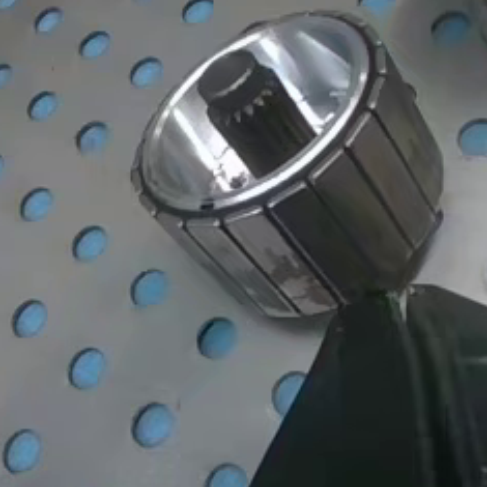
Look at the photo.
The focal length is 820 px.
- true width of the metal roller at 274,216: 3.7 cm.
